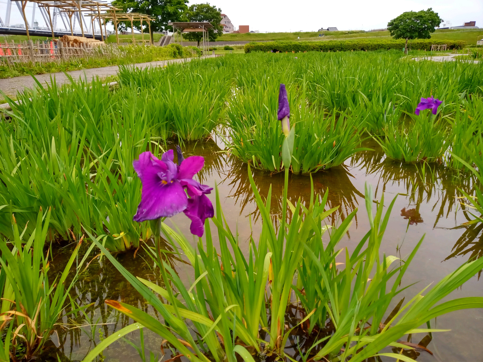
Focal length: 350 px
(1) Camera-to-tall grass clump at pixel (307, 122) range in metres?
Solution: 1.83
